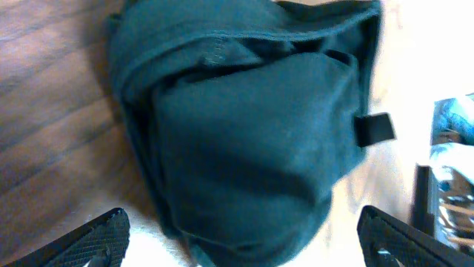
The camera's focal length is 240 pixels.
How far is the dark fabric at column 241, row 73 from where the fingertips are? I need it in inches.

The Euclidean distance from the gripper fingertips to the dark fabric at column 241, row 73 is 2.2 inches.

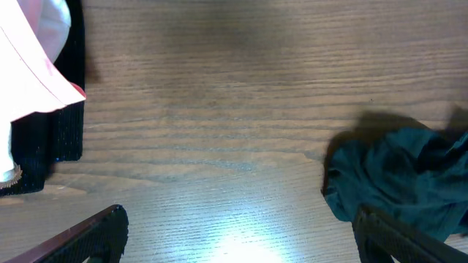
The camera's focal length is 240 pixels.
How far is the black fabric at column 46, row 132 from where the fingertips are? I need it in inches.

The Euclidean distance from the gripper fingertips to the black fabric at column 46, row 132 is 8.7 inches.

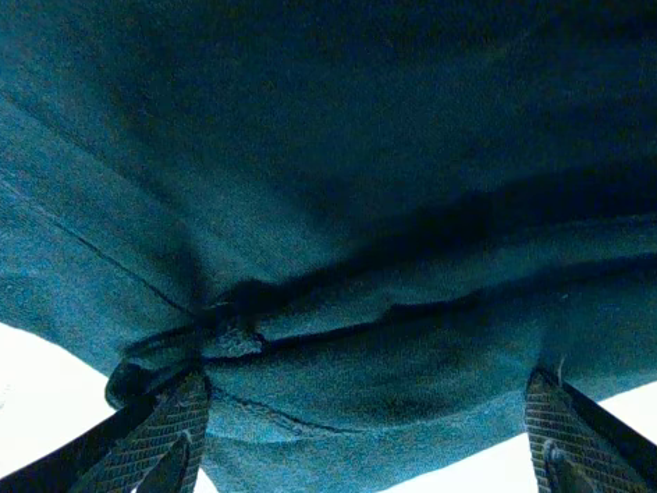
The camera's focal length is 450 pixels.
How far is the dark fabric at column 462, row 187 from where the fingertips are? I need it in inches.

The Euclidean distance from the gripper fingertips to the dark fabric at column 462, row 187 is 1.9 inches.

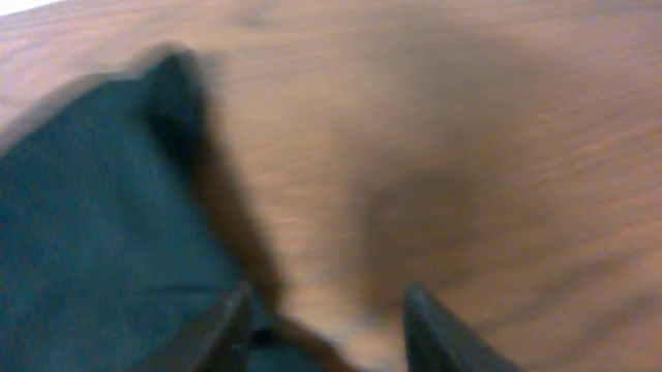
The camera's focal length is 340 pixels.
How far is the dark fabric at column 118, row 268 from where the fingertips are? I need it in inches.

The Euclidean distance from the gripper fingertips to the dark fabric at column 118, row 268 is 6.1 inches.

